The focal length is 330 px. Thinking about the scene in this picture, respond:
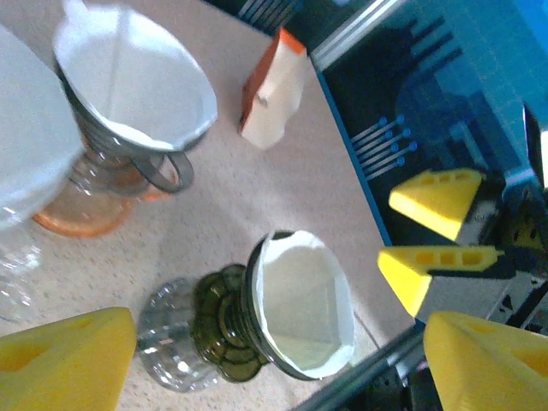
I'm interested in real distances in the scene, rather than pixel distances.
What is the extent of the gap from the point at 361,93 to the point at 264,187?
473 millimetres

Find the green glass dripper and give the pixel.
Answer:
[224,329]

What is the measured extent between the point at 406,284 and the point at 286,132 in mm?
505

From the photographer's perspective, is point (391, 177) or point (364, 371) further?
point (391, 177)

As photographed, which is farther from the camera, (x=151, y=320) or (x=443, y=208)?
(x=151, y=320)

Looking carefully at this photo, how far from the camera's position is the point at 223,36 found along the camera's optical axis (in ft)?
2.112

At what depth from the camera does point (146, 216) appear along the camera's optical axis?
376 millimetres

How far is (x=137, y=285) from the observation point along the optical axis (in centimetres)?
33.7

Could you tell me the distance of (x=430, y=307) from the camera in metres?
0.187

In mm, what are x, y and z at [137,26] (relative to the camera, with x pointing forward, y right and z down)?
(236, -98, -128)

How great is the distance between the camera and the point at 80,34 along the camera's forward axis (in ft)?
0.662

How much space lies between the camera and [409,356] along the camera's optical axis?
624mm

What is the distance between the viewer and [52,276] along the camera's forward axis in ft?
0.948

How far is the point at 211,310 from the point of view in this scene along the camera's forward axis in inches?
10.62

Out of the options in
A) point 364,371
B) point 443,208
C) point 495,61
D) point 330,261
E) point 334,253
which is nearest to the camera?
point 443,208

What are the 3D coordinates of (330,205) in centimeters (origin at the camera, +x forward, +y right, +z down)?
(65.8, 11.0, 0.0)

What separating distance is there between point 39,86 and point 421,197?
9.84 inches

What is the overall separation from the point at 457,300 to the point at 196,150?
38.1 cm
